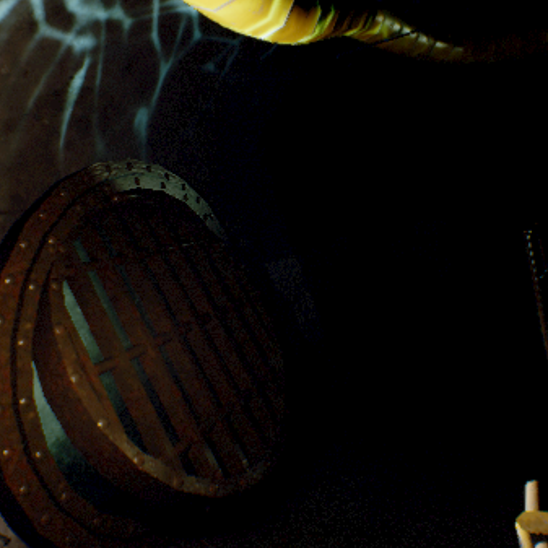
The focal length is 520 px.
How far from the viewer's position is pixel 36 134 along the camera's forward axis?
350 centimetres

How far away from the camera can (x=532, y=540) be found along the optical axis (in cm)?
102

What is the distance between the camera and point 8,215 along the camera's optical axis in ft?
11.6

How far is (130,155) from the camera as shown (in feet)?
14.5

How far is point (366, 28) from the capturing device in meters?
4.37

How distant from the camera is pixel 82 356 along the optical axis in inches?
138

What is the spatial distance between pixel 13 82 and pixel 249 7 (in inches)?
67.9

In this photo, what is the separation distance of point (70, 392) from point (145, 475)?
69cm

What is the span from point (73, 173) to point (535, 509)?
372cm

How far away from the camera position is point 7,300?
3.35 metres

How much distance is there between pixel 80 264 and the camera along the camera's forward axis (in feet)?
12.6

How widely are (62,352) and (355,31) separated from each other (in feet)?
11.2

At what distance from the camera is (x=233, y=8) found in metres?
2.34

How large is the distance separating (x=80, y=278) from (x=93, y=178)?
32.2 inches

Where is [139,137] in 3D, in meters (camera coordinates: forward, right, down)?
(4.42, -1.19, -1.22)

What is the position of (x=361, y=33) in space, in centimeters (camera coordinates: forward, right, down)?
(445, 81, -223)

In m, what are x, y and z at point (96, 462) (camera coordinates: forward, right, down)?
(3.47, -1.09, 1.11)
